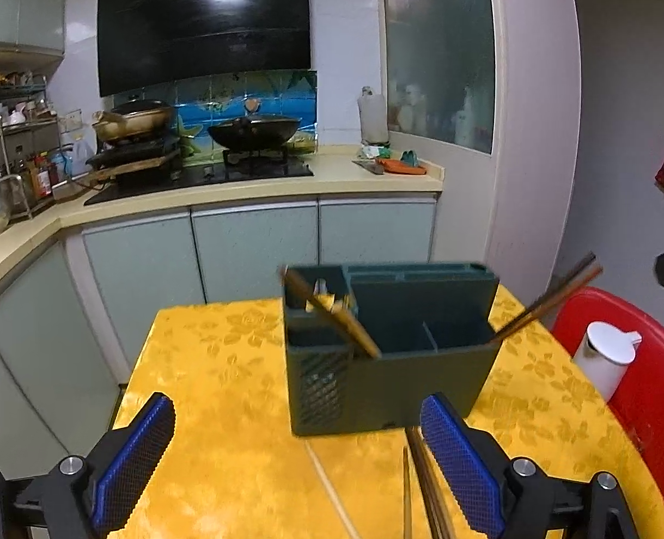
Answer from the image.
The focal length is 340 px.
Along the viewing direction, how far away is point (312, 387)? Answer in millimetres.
About 287 mm

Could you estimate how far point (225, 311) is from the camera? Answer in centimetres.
About 53.0 cm

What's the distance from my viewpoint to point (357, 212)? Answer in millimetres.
About 999 mm

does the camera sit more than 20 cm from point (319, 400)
Yes

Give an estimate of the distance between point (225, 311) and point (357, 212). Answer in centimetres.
About 58.3 cm

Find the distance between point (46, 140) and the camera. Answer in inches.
About 38.8 in

